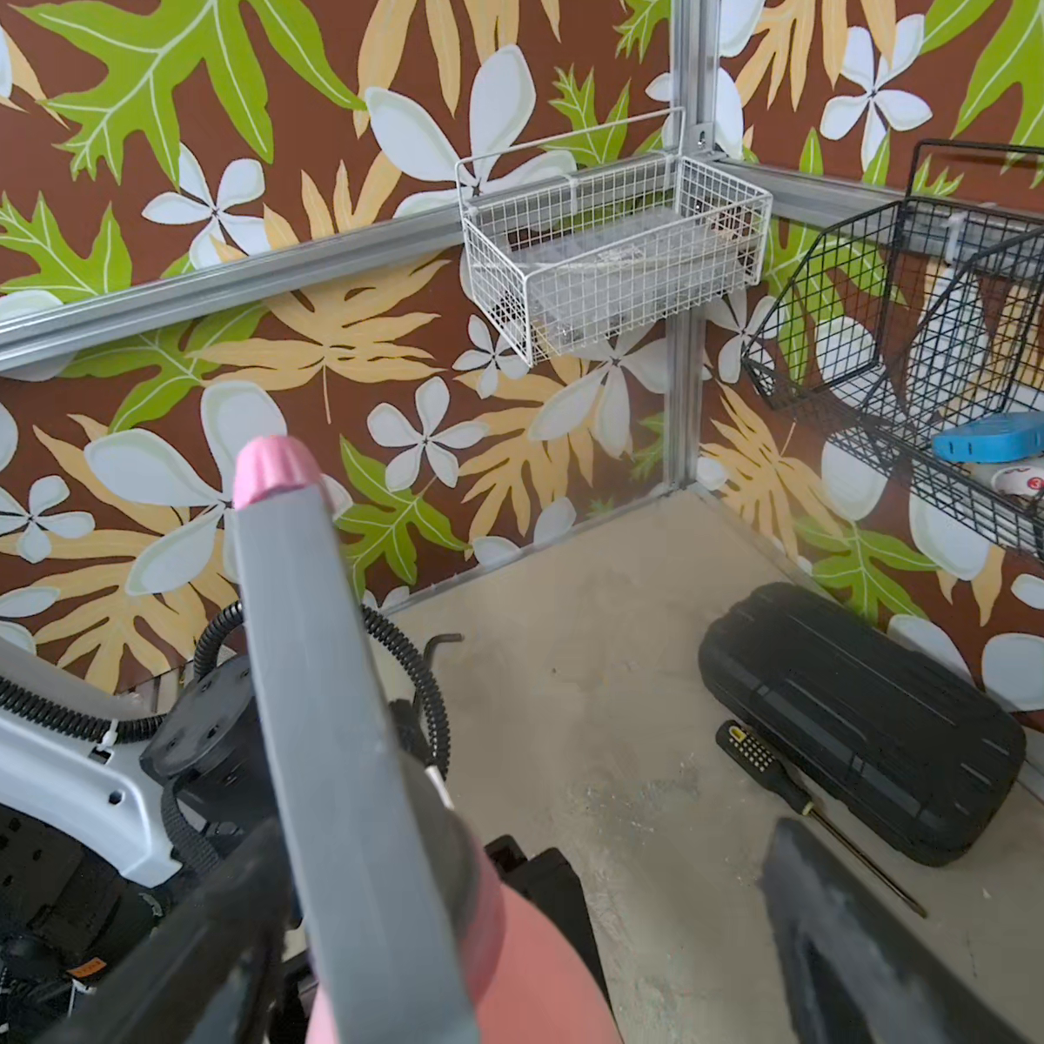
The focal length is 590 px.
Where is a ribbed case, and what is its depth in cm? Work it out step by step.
Position in the image: (859, 714)
Edge pixels: (808, 776), (911, 650)
Apparent size = √((911 − 808)² + (776 − 650)²) = 163 px
True size ≈ 14.6 cm
Distance from the camera = focal length × true size ÷ apparent size = 590 × 14.6 ÷ 163 = 52.8 cm
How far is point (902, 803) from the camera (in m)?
0.450
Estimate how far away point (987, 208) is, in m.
0.408
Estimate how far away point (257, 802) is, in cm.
24.4
